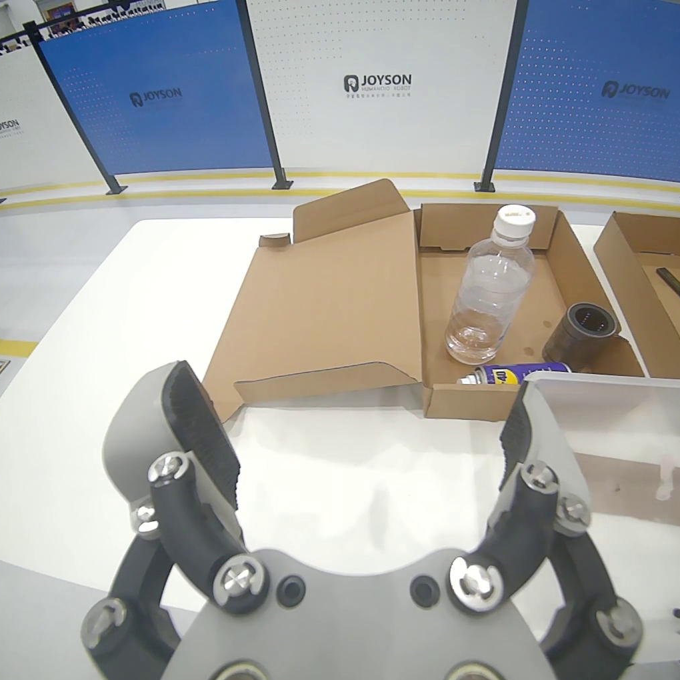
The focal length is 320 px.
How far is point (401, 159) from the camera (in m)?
2.15
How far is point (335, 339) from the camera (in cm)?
37.7
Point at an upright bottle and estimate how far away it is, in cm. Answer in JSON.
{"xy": [493, 293], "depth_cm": 29.5}
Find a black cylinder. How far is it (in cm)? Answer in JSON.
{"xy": [581, 332], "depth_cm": 32.4}
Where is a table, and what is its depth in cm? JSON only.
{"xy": [69, 375], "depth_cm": 42.8}
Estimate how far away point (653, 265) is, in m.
0.47
